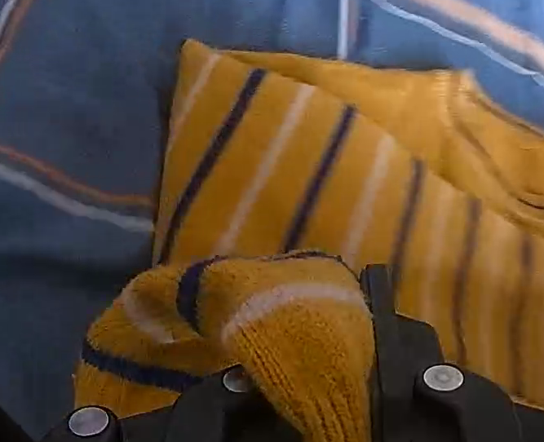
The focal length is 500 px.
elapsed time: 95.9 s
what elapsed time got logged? The logged elapsed time is 95.9 s.
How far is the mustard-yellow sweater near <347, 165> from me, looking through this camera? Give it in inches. 8.2
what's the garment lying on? It's on a blue cloth with orange and whitish lines.
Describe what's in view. A mustard-yellow knit garment with navy and pale stripes lies on a blue patterned cloth. Part of it is bunched up at a dark gripper along the bottom of the frame. The rest is spread out or folded toward the right.
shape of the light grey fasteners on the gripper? Round, like discs
